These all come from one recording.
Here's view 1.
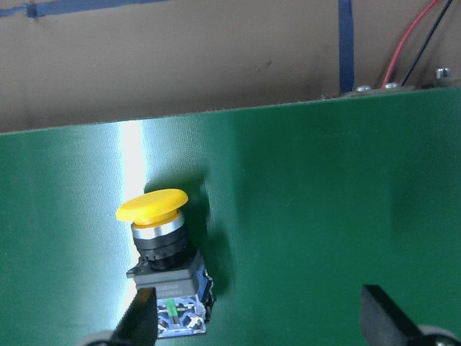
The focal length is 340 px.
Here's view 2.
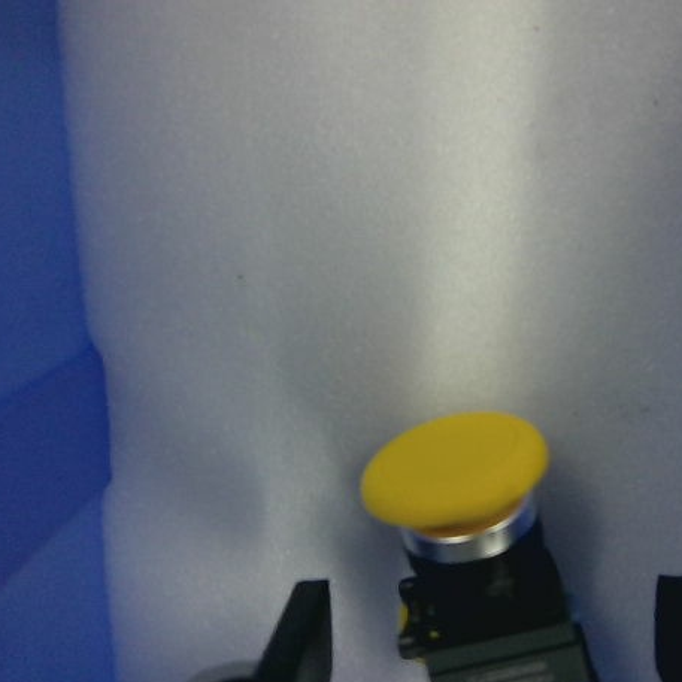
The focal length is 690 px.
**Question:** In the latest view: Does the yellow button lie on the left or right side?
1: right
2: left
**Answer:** 1

